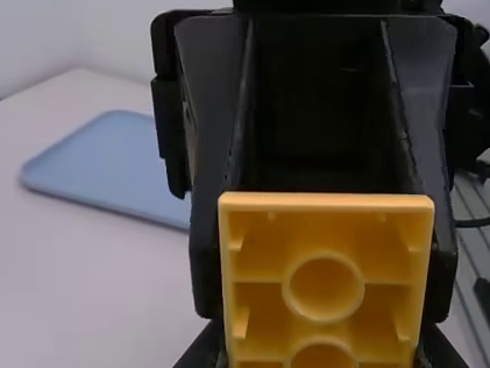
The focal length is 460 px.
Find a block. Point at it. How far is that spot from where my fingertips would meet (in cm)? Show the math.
Where the fingertips would meet: at (309, 336), depth ≈ 9.5 cm
Block: at (321, 325), depth ≈ 6.9 cm
Forward = object depth - fingertip depth = 6.9 - 9.5 = -2.6 cm
Right of the fingertips ≈ 0.2 cm
Down from the fingertips ≈ -1.1 cm
Straight-line distance = √(forward² + right² + down²) = √((-2.6)² + 0.2² + (-1.1)²) = 2.8 cm
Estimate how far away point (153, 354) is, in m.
0.364
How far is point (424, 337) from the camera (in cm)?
7.3
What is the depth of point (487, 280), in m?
0.535
